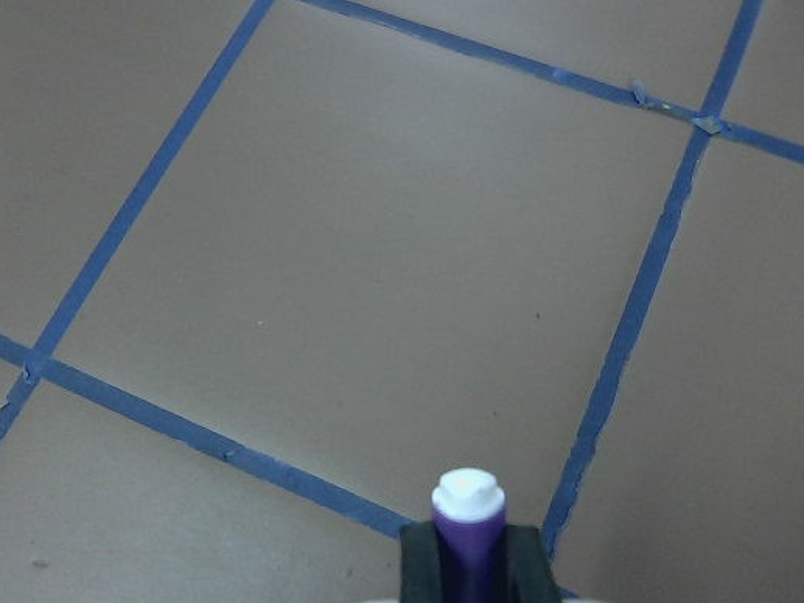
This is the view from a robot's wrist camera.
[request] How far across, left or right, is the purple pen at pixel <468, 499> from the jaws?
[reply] 0.1 cm to the left
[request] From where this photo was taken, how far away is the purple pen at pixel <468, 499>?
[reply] 14.6 cm
